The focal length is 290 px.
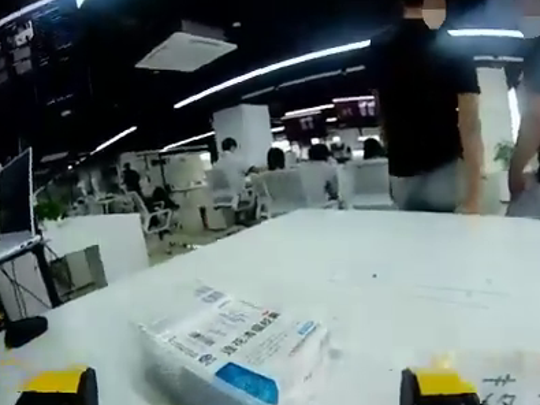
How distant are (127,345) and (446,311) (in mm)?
457

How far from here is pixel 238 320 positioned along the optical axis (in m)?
0.277

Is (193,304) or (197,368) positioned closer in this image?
(197,368)

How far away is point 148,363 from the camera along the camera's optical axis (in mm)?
293

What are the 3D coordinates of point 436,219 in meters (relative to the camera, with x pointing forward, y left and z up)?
(0.817, -0.536, -0.037)

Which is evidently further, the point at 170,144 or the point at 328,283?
the point at 170,144

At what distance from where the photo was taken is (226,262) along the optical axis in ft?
2.183

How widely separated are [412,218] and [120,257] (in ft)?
5.914

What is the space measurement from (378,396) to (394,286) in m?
0.246

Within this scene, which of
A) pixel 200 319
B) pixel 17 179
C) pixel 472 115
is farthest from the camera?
pixel 472 115

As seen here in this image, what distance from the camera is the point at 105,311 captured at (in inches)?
17.26

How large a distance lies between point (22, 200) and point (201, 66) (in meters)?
3.496

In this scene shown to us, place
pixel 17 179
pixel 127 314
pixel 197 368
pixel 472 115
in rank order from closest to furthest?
pixel 197 368, pixel 127 314, pixel 17 179, pixel 472 115

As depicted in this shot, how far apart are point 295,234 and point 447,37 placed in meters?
0.843

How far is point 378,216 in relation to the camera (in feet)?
3.049

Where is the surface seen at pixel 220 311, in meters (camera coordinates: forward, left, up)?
(0.299, 0.054, -0.120)

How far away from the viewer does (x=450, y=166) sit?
848mm

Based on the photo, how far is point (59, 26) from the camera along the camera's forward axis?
508 mm

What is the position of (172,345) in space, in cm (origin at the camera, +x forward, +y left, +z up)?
(24.2, 9.3, -13.7)

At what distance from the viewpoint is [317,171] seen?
2624 millimetres

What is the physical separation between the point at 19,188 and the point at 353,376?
0.850 metres

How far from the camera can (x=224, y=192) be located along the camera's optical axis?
3388mm

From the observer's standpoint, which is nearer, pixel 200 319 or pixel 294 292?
pixel 200 319
